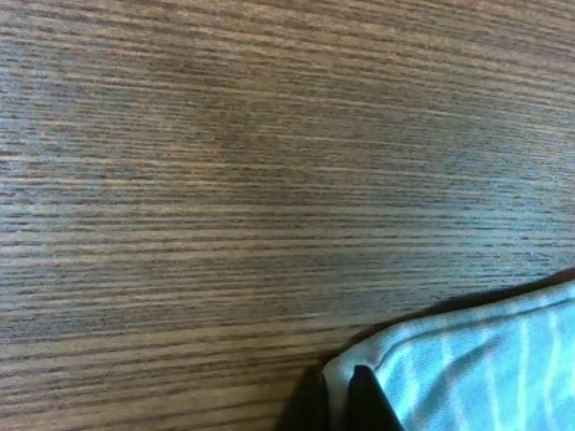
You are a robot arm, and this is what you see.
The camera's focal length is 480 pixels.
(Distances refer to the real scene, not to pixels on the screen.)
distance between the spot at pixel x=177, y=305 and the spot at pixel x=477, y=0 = 10.0cm
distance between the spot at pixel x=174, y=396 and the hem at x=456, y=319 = 6.9cm
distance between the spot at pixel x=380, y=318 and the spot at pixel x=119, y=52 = 7.9cm
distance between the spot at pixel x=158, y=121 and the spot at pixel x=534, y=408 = 12.3cm
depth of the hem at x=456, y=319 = 11.7cm
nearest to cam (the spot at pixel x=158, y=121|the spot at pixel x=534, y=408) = the spot at pixel x=158, y=121
